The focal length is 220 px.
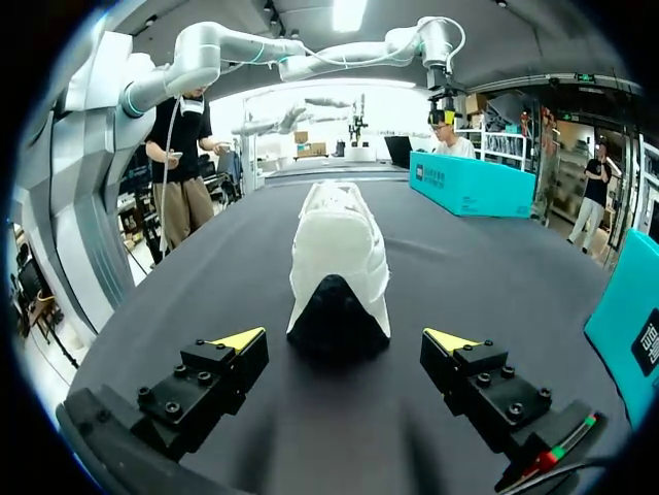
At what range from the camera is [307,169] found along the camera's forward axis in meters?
1.471

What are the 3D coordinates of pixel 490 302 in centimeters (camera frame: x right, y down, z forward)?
(17.1, 5.8, 21.0)

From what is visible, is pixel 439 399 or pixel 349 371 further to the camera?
pixel 349 371

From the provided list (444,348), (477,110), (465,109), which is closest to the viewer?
(444,348)

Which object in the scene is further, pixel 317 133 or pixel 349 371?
pixel 317 133

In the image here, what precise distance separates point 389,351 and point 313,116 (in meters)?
2.581

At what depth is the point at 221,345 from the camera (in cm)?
7.5

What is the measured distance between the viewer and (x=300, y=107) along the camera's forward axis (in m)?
1.279

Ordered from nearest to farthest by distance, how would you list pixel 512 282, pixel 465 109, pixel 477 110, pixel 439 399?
pixel 439 399
pixel 512 282
pixel 477 110
pixel 465 109

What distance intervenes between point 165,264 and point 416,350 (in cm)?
43.6

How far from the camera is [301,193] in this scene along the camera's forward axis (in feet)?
2.390

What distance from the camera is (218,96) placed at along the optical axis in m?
3.418

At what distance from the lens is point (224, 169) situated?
2.039 metres

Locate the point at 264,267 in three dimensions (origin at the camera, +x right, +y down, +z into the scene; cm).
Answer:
(-11.8, 2.0, 29.7)

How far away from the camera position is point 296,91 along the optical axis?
3.674 m

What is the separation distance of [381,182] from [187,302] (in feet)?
2.733

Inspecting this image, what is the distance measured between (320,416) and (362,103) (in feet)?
6.261

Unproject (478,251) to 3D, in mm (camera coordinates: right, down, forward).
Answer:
(227, -5, 322)

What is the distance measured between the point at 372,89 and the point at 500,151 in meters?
2.936

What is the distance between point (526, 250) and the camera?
0.317m

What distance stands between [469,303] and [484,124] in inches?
172.65

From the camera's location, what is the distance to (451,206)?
19.56 inches

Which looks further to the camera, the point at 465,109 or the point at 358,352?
the point at 465,109
